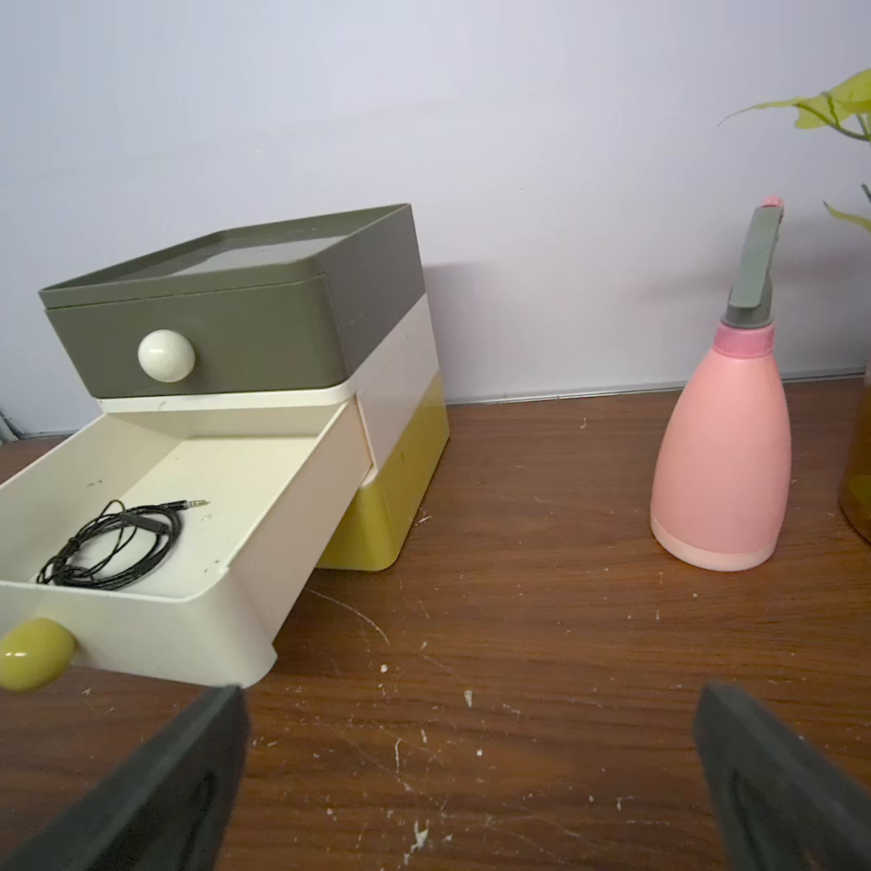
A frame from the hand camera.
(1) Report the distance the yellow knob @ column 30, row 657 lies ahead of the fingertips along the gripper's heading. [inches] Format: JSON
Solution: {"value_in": 3.6}
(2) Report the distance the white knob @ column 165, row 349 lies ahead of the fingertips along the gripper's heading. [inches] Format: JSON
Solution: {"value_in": 8.6}
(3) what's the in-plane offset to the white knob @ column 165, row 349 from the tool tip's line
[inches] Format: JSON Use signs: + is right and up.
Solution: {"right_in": -6.9, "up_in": 0.1}
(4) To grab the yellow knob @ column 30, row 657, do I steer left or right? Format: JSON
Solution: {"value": "left"}
